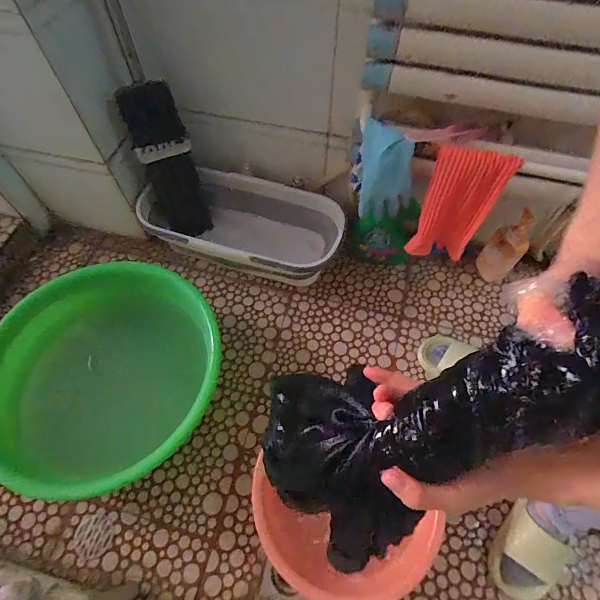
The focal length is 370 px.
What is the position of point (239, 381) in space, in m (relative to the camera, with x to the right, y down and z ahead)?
(-0.150, 0.203, 0.918)

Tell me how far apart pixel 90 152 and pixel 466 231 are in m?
0.852

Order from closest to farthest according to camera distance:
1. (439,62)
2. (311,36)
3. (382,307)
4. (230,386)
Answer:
1. (439,62)
2. (311,36)
3. (230,386)
4. (382,307)

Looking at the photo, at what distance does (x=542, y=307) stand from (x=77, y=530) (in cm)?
92.5

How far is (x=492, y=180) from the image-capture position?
2.285 ft

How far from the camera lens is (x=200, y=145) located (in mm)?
923

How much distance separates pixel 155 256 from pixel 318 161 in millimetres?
543

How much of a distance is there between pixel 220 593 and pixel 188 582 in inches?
2.60

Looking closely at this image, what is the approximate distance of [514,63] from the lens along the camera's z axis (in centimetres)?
65.0

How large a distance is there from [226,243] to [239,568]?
799 mm

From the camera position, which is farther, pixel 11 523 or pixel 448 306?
pixel 448 306

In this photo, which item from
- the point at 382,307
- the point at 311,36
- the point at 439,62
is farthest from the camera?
the point at 382,307

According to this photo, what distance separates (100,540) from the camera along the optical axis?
0.746m

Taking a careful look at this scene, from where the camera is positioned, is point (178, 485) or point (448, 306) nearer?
point (178, 485)

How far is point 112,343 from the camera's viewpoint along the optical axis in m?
0.918

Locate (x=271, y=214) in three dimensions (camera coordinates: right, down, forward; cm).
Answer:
(-8.4, -24.8, 107.1)

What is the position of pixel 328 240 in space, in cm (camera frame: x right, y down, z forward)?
(8.6, -17.5, 109.3)

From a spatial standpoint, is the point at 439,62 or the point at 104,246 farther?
the point at 104,246

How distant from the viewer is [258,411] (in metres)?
0.883

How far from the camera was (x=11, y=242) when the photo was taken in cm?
95.6

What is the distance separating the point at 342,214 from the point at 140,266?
1.809ft

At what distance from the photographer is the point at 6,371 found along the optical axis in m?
0.799

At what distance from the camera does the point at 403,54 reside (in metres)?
0.650
